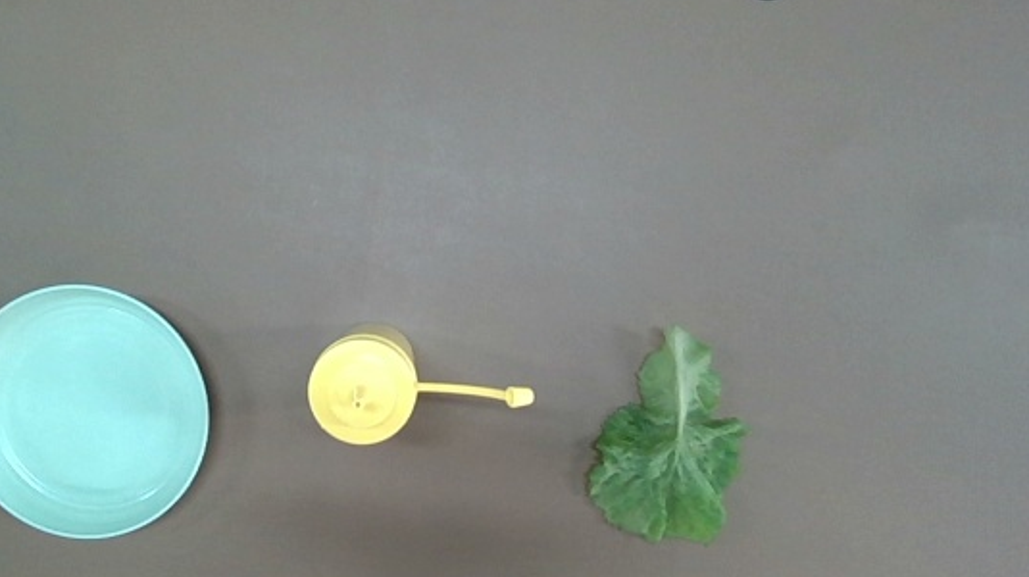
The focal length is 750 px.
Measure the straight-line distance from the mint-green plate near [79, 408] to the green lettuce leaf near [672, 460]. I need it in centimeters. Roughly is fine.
Approximately 47 centimeters.
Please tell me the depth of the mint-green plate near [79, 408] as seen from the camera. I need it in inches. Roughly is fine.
Approximately 23 inches.
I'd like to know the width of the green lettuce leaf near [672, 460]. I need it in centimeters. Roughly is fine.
Approximately 11 centimeters.
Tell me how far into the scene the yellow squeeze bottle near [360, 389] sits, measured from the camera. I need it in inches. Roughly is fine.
Approximately 16 inches.
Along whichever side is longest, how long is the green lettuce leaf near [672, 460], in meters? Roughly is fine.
Approximately 0.16 meters.
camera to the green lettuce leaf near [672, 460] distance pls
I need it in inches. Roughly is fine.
Approximately 23 inches.
